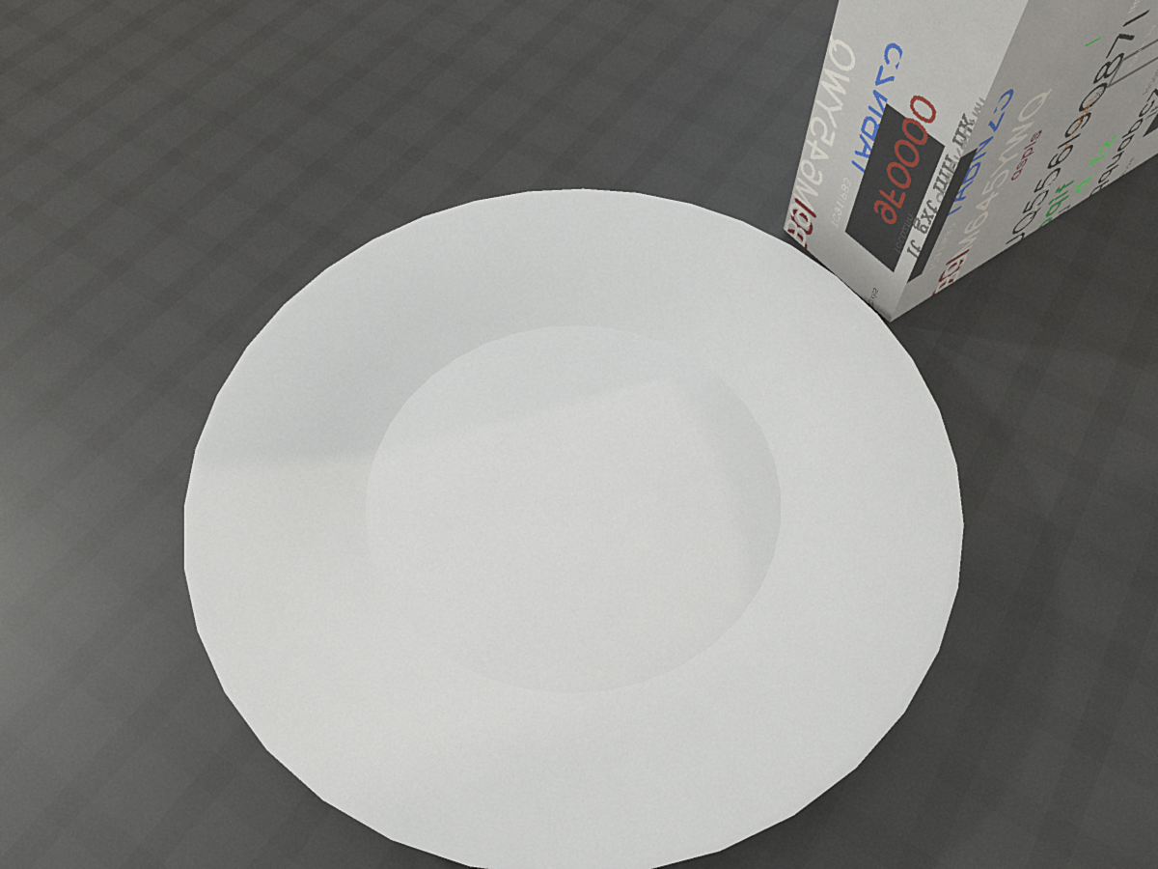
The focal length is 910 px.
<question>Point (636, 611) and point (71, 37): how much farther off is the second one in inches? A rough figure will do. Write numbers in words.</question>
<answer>Six inches</answer>
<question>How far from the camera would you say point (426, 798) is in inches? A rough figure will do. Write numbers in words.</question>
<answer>Nine inches</answer>
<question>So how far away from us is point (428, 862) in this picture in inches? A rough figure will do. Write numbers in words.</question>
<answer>Ten inches</answer>
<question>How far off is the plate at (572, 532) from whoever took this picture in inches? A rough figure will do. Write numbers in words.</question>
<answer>Eleven inches</answer>
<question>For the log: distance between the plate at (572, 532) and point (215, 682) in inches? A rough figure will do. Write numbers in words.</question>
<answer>Five inches</answer>
